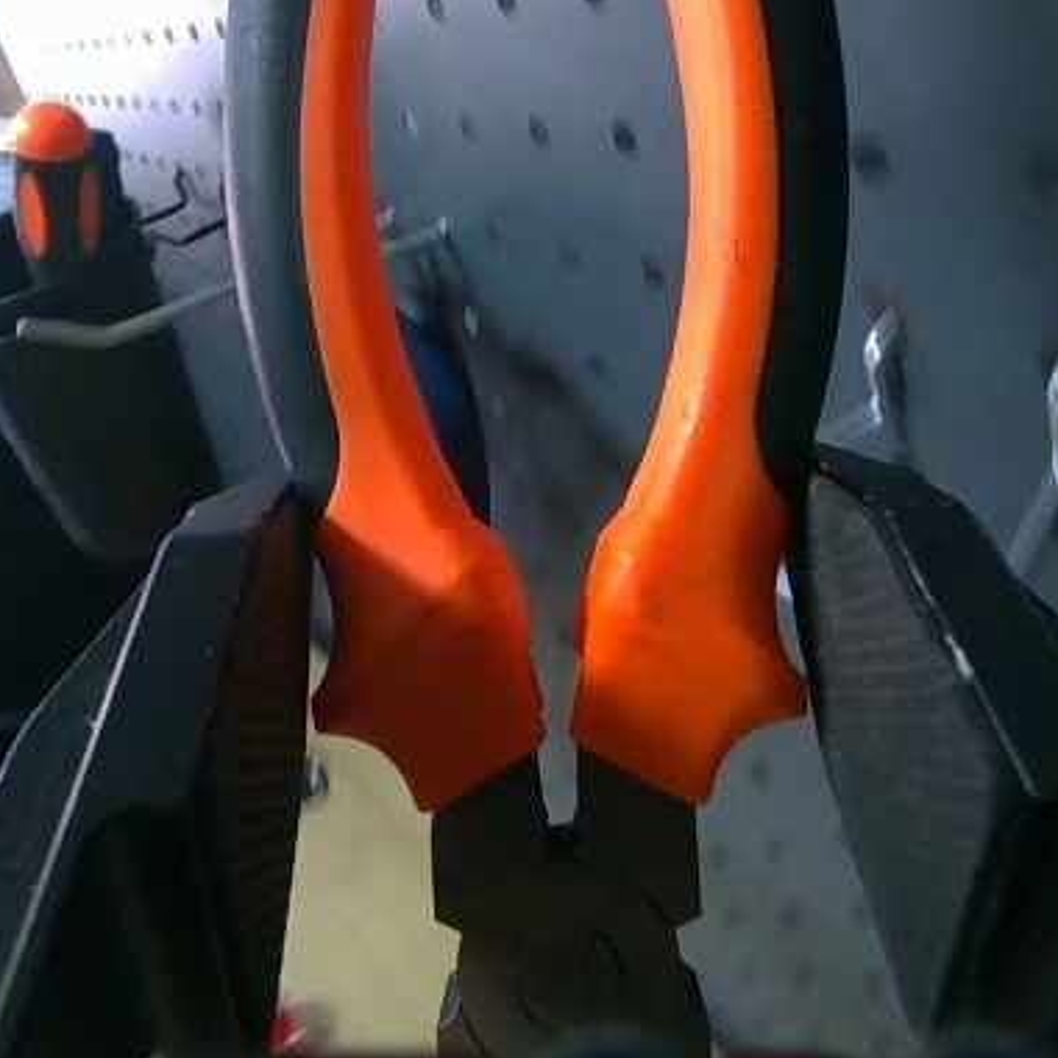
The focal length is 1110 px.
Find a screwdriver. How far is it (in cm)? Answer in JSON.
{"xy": [68, 201], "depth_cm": 32.6}
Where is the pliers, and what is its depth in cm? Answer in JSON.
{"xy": [569, 911], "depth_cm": 9.0}
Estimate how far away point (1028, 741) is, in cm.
6.3
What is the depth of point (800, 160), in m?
0.088
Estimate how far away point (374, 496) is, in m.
0.090
